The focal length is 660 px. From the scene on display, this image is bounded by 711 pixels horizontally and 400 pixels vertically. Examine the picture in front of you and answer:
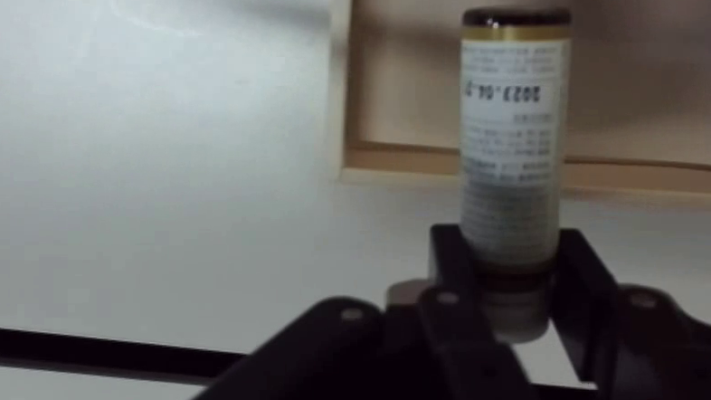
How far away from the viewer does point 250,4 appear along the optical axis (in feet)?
0.788

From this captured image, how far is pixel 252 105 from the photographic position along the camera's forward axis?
25.4cm

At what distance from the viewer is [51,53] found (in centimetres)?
24.6

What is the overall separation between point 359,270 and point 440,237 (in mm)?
125

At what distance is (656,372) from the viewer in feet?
0.315

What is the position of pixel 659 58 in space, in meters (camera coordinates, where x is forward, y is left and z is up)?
(0.245, -0.115, 0.054)

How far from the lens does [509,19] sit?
0.140 metres

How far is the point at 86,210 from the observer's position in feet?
0.886

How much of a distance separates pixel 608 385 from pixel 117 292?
0.712 ft

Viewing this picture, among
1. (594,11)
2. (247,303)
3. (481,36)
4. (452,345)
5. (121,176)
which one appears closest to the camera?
(452,345)

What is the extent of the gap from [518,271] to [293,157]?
0.422 feet

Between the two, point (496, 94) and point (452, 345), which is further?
point (496, 94)

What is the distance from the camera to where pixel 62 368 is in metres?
0.300

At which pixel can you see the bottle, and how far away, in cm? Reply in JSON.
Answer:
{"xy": [513, 131], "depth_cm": 14.7}

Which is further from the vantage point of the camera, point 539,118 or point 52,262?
point 52,262

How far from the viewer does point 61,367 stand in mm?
300

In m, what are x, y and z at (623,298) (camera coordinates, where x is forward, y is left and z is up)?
(0.127, -0.052, -0.019)

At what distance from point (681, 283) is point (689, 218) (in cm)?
3.1
